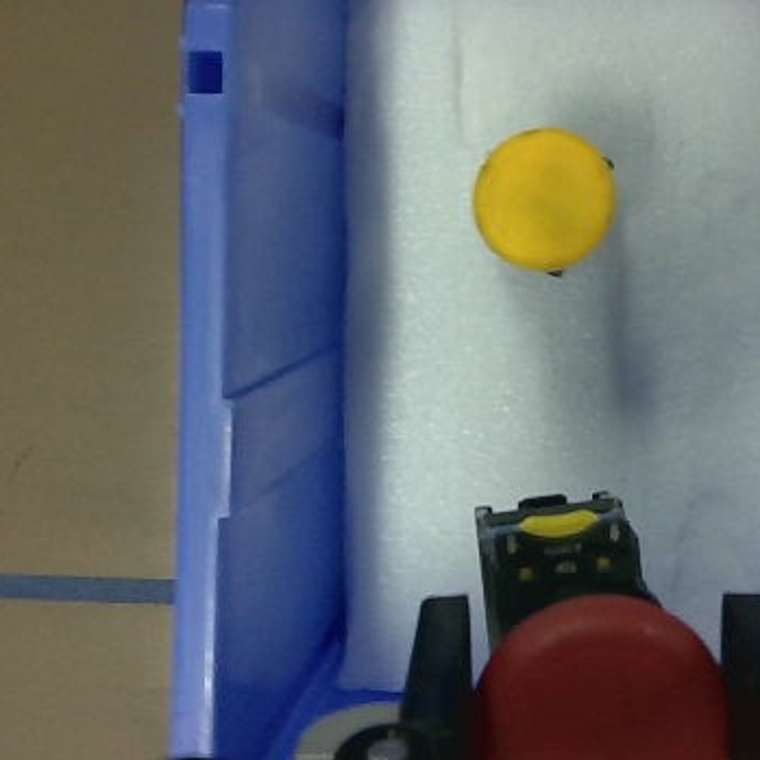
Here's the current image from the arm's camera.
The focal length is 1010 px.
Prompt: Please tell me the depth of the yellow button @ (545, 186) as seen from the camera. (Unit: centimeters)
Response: Approximately 27.1 cm.

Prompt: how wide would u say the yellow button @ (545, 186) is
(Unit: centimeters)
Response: Approximately 3.7 cm.

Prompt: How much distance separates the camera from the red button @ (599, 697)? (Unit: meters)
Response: Approximately 0.149 m.

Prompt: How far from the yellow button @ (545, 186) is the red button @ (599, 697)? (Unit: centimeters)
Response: Approximately 15.1 cm.

